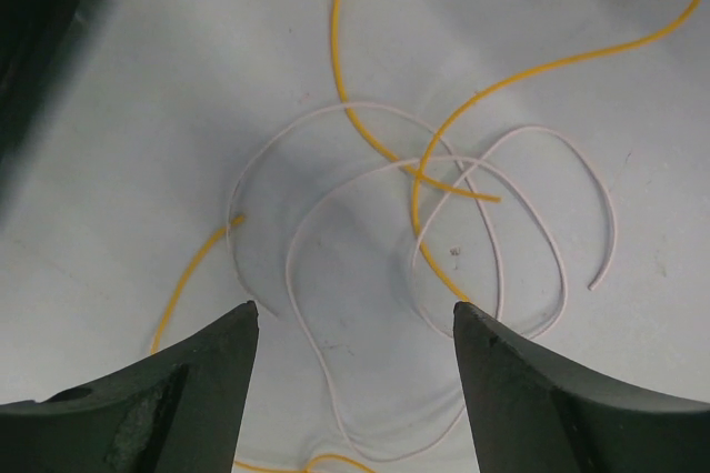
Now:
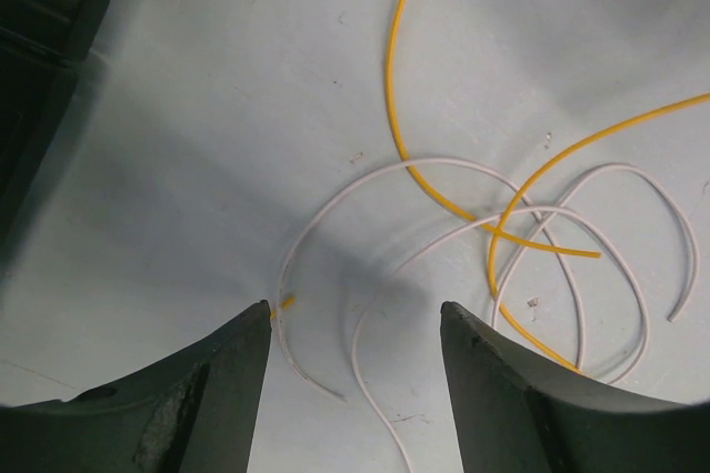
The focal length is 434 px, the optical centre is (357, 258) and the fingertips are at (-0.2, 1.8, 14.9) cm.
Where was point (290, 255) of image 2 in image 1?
[241, 177]
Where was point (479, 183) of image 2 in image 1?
[408, 130]
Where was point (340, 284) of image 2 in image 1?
[283, 210]
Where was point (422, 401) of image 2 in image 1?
[349, 332]
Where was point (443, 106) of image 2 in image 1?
[380, 56]
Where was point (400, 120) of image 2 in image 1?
[342, 66]
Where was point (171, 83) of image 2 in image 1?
[164, 18]
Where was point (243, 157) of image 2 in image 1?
[213, 88]
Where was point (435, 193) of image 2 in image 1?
[367, 135]
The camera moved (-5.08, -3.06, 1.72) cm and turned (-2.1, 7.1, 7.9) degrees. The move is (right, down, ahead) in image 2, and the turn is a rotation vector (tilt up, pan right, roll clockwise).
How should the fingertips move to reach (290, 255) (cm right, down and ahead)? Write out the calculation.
Same point in image 1: (241, 177)
Lens distortion: small
Without the rotation = (241, 177) rotated by (2.1, -7.1, -7.9) degrees = (168, 178)
Shift in x = 168 - 290 = -122 px
Pixels from centre = 168 - 357 = -189 px
Depth = (focal length · move right - pixels from centre · move ahead) / shift = (434 · (-5.08) - (-189) · 1.72) / (-122) = (-2204.72 - (-325.08)) / (-122) = -1879.64 / (-122) = 15.4 cm
Right of the camera = (x - centre x) · depth / focal length = (290 - 357) · 15.4 / 434 = -2.4 cm
Down from the camera = (y - centre y) · depth / focal length = (255 - 258) · 15.4 / 434 = -0.1 cm
From the fingertips = (right, down, depth) - fingertips = (-2.4, -0.1, 15.4) - (-0.2, 1.8, 14.9) = (-2.2, -1.9, 0.5) cm
Between the fingers? no
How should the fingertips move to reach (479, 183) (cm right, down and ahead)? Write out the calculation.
Same point in image 1: (408, 130)
Lens distortion: small
Without the rotation = (408, 130) rotated by (2.1, -7.1, -7.9) degrees = (335, 111)
Shift in x = 335 - 479 = -144 px
Pixels from centre = 335 - 357 = -22 px
Depth = (focal length · move right - pixels from centre · move ahead) / shift = (434 · (-5.08) - (-22) · 1.72) / (-144) = (-2204.72 - (-37.84)) / (-144) = -2166.88 / (-144) = 15.0 cm
Right of the camera = (x - centre x) · depth / focal length = (479 - 357) · 15.0 / 434 = 4.2 cm
Down from the camera = (y - centre y) · depth / focal length = (183 - 258) · 15.0 / 434 = -2.6 cm
From the fingertips = (right, down, depth) - fingertips = (4.2, -2.6, 15.0) - (-0.2, 1.8, 14.9) = (4.4, -4.4, 0.1) cm
Between the fingers? no
